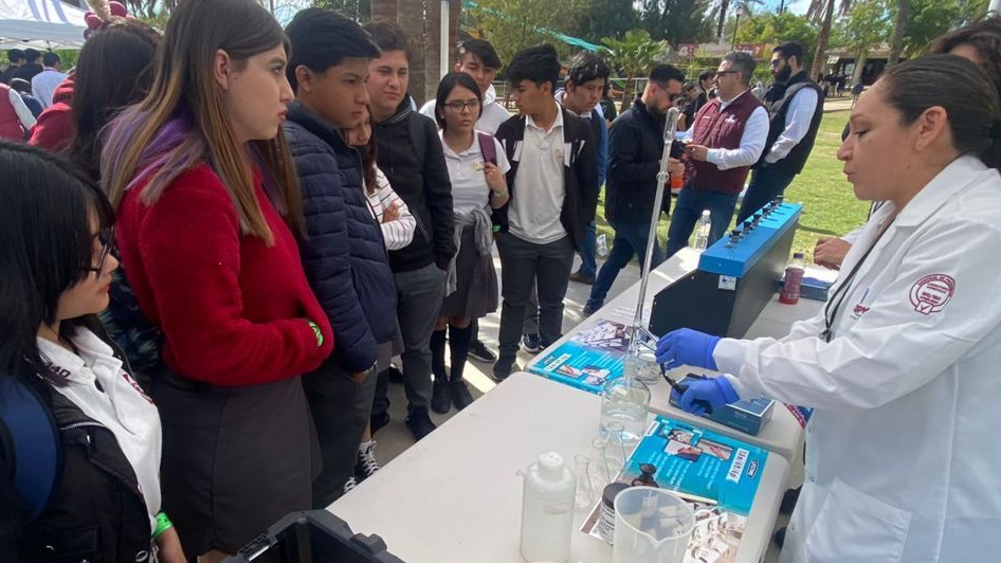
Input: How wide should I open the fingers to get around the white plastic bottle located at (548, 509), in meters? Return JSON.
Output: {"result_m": 0.079}
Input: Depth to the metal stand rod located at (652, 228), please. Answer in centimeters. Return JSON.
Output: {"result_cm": 176.5}
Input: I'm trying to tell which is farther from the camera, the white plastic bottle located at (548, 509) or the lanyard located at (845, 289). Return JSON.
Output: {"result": "lanyard"}
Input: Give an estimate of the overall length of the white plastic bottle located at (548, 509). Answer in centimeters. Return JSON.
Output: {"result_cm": 16.4}
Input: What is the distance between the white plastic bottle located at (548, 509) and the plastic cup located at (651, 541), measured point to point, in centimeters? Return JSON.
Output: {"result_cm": 15.3}
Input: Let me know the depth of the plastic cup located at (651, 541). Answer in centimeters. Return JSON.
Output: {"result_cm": 107.2}
